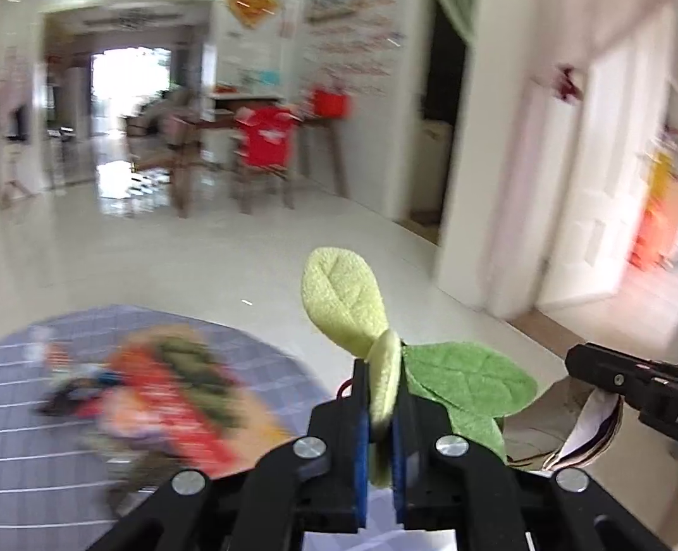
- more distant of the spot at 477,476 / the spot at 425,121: the spot at 425,121
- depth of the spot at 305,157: 3.81 m
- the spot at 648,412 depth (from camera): 0.11 m
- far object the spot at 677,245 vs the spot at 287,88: the spot at 287,88
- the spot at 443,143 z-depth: 2.92 m
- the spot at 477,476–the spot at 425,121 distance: 3.01 m
